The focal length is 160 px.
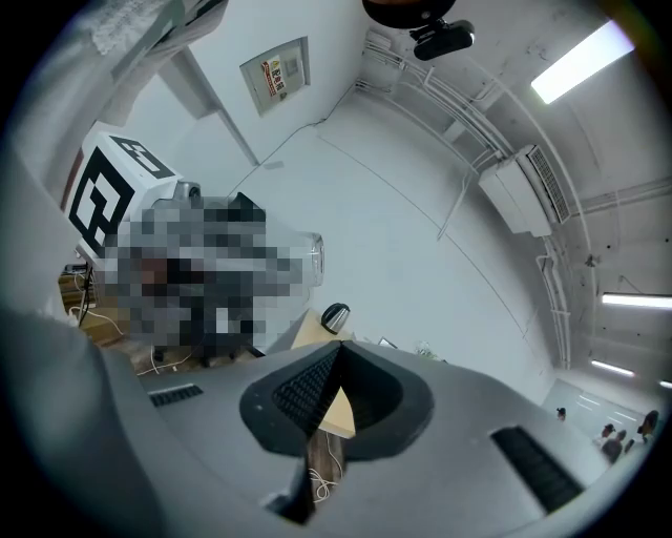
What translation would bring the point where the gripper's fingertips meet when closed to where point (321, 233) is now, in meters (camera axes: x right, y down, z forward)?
(-0.125, -0.334, 1.203)

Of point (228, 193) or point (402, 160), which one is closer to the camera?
point (228, 193)

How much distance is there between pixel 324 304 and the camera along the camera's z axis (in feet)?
4.240

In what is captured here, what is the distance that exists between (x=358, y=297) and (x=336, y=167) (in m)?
1.197

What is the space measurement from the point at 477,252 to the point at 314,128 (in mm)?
2142

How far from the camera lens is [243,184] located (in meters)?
1.227

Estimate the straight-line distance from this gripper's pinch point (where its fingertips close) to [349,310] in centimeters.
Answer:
107.0

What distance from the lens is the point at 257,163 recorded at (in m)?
1.162

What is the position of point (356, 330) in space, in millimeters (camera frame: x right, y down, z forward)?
(161, 537, 1290)

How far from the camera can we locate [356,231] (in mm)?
1330

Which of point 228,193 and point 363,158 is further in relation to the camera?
point 363,158

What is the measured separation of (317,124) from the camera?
1318mm

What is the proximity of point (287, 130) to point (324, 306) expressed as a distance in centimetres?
160.1

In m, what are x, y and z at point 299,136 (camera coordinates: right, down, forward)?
(-0.374, -1.299, 1.287)

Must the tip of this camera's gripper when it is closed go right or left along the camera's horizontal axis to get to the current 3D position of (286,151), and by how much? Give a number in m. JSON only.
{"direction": "left", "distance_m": 0.473}

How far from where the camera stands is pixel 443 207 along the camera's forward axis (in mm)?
1377

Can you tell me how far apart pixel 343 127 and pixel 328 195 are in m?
0.842

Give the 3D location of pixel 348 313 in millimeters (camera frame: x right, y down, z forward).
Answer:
(77, 339, 1130)

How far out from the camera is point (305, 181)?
1.309 meters

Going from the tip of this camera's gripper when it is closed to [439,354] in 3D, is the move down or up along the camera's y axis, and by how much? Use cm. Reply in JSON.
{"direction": "down", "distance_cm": 84.1}

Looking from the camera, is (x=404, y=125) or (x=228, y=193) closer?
(x=228, y=193)

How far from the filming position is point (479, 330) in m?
1.375

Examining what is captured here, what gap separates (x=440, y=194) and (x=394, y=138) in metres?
0.771

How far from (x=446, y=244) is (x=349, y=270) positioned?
1007mm

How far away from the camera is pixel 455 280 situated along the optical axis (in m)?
1.367
